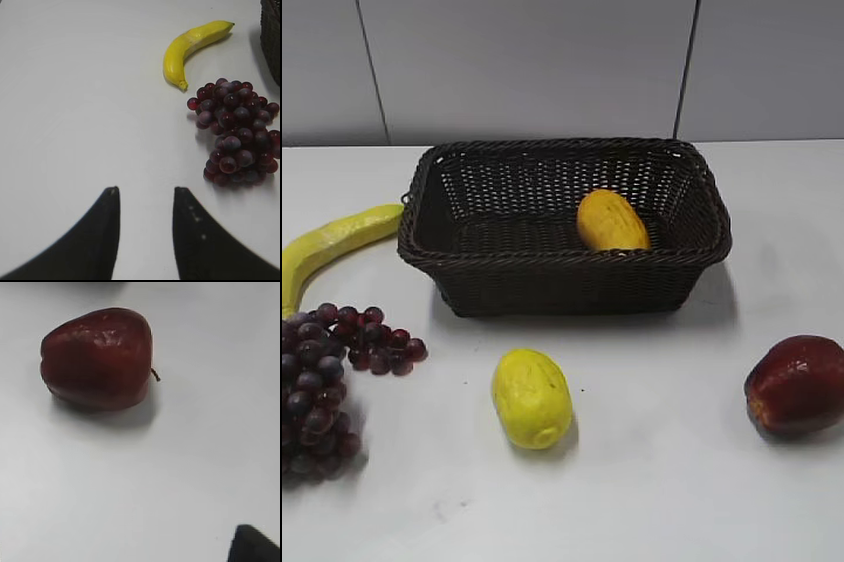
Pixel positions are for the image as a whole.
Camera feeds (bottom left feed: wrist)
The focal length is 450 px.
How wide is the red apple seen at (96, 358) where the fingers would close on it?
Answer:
7.9 centimeters
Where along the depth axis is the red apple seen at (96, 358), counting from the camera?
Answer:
29.5 centimeters
